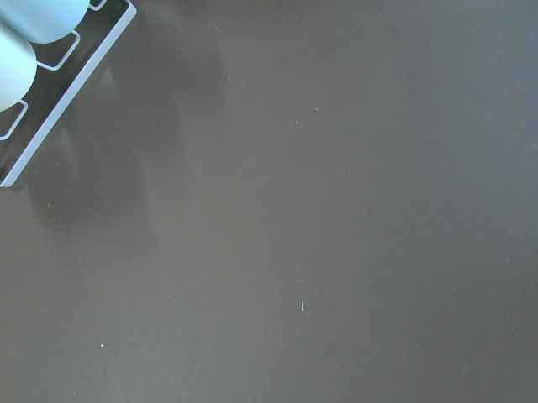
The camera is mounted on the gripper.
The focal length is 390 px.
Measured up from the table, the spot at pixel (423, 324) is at 0 millimeters.
